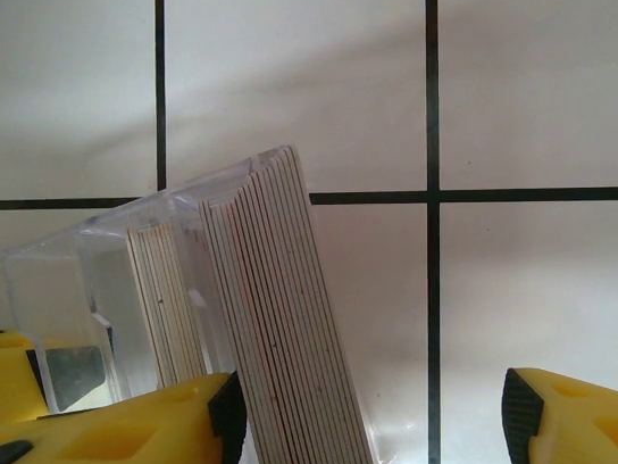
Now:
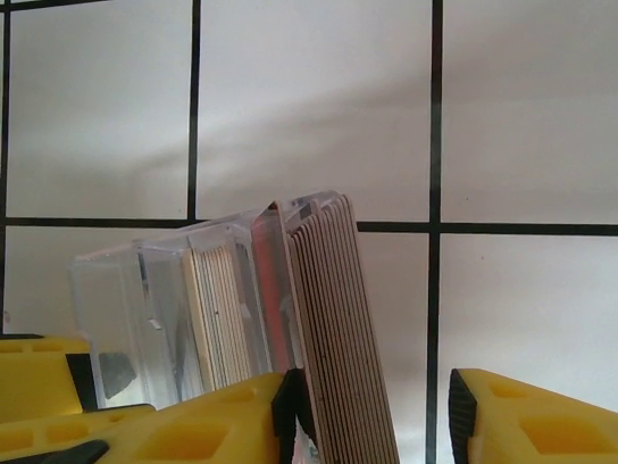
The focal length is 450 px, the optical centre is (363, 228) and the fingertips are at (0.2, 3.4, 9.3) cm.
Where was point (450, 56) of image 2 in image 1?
[447, 18]
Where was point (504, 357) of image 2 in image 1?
[521, 339]
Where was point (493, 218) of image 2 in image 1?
[503, 184]
